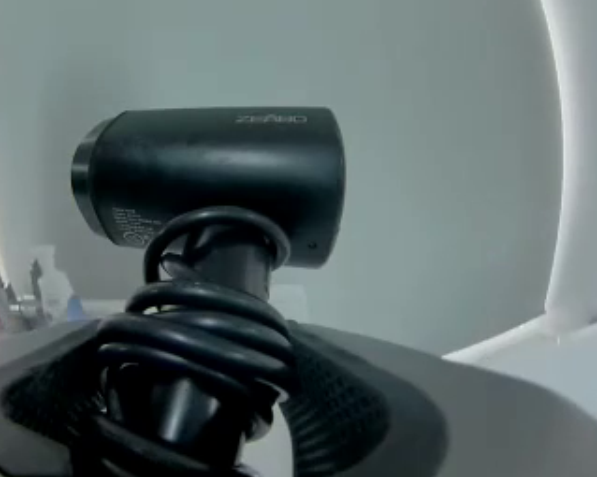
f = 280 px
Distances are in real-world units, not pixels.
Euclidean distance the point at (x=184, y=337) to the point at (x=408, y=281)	0.697 m
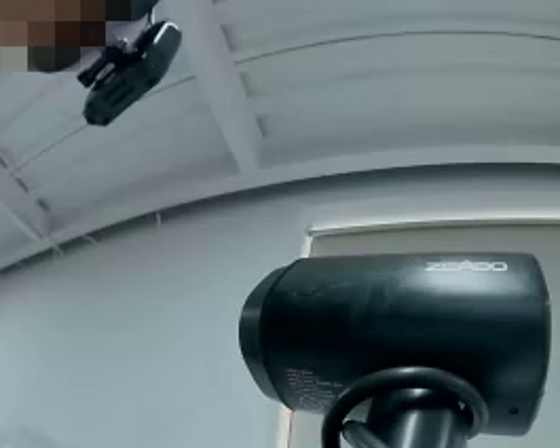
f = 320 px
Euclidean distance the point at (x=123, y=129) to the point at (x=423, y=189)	1.769 m
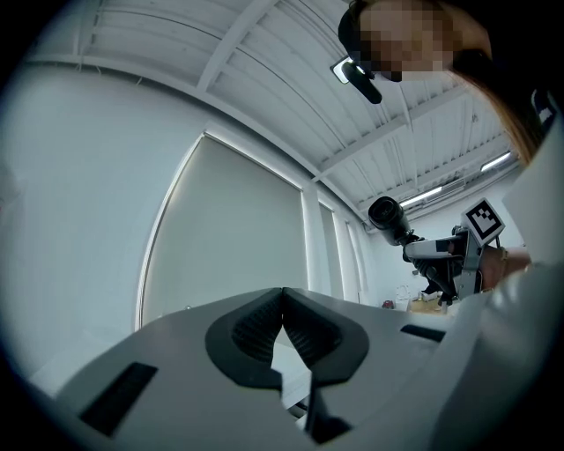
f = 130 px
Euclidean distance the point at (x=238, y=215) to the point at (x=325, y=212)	2.038 m
